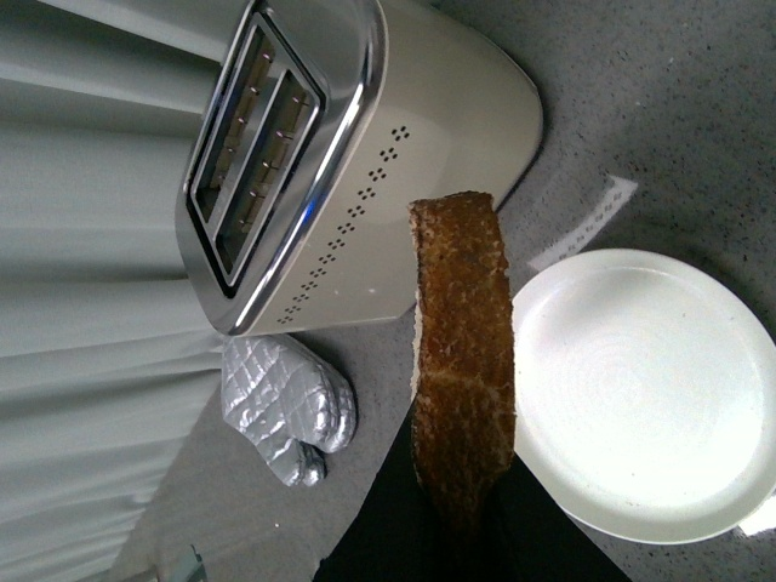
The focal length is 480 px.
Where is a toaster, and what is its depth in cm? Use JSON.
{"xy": [354, 109], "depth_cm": 23.8}
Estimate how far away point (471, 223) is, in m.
0.081
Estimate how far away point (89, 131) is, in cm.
39.5
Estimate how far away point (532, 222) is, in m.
0.365
